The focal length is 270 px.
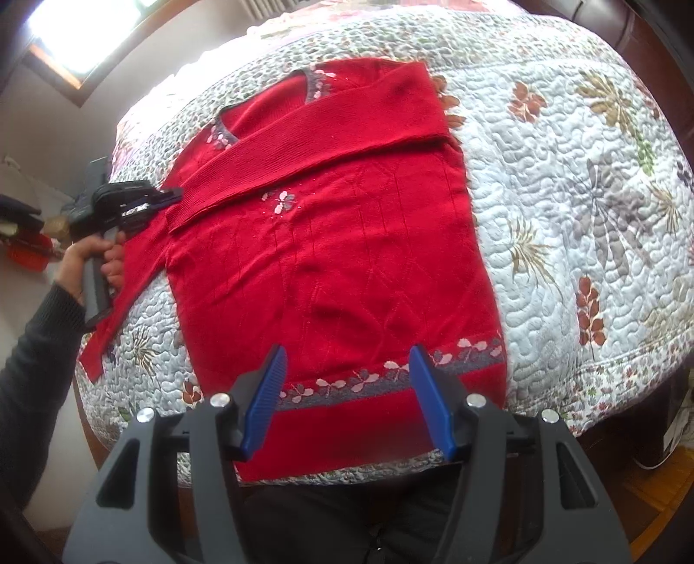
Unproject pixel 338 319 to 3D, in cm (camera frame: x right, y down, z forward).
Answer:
(-1.1, 3.9, 27.9)

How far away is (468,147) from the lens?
27.4cm

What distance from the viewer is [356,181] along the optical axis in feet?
0.963

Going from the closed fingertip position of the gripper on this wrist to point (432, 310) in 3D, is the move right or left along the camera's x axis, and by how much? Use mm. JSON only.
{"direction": "right", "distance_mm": 84}

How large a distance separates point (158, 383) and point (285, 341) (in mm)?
277

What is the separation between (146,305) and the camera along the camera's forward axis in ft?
1.177

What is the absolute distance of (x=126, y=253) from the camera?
38.0 centimetres

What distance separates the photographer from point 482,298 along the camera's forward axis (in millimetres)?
249

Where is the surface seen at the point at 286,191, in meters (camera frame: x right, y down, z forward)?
(-0.078, -0.116, 0.314)

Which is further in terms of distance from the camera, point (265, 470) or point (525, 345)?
point (265, 470)

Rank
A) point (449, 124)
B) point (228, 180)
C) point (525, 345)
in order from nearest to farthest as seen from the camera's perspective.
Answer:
point (525, 345) → point (449, 124) → point (228, 180)

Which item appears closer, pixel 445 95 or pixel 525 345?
pixel 525 345

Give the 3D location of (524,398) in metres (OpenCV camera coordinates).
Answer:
(0.210, 0.139, 0.244)

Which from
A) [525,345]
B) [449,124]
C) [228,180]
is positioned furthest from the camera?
[228,180]

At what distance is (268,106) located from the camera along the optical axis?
326mm

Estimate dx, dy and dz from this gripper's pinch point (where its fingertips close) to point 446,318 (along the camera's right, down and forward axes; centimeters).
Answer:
(9.8, 0.0, 12.7)

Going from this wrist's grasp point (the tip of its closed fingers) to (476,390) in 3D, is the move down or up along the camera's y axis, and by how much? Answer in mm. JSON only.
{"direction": "down", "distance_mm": 79}

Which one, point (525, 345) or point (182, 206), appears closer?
point (525, 345)

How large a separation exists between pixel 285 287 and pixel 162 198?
9.15 inches

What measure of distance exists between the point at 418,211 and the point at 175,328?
1.244 ft

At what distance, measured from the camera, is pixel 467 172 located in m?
0.271

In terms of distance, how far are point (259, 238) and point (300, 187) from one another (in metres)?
0.082

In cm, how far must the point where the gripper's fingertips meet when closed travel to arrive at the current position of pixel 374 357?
14.6

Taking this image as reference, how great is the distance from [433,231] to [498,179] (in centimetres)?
11.5

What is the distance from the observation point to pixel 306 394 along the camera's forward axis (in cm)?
28.1

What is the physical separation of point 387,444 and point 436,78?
0.503 meters

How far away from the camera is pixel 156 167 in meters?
0.387
